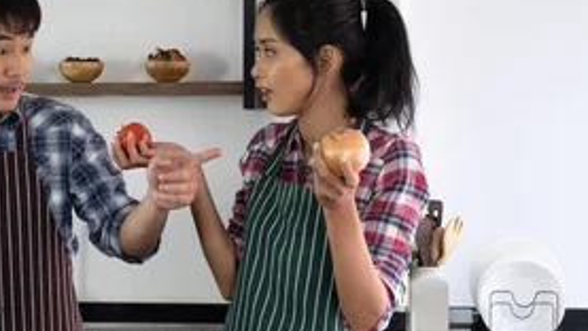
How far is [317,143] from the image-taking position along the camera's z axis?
2.66 metres

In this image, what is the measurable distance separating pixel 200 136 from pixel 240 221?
1503 millimetres

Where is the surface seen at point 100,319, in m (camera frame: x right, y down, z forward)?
(-0.59, 0.47, 4.42)

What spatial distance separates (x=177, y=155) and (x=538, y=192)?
2.06 meters

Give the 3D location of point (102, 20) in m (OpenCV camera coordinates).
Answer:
(-0.58, -0.44, 4.37)

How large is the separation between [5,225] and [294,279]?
25.3 inches

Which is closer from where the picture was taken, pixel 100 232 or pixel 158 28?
pixel 100 232

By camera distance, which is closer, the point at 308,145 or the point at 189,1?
the point at 308,145

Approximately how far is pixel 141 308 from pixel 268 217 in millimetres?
1734

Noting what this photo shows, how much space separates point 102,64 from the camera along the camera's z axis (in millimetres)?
4246

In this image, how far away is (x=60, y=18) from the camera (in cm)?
437

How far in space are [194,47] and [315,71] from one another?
5.43 ft

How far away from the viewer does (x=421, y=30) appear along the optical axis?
435 cm

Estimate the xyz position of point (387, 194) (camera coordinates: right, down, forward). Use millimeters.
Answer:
(171, 53, 2677)

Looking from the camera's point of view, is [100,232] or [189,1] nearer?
[100,232]

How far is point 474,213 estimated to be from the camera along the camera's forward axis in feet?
14.4

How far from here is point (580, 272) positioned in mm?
4369

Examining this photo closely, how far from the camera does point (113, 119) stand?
4.42 meters

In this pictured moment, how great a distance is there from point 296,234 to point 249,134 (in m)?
1.69

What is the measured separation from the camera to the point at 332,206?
247cm

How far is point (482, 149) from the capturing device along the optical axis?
14.4ft
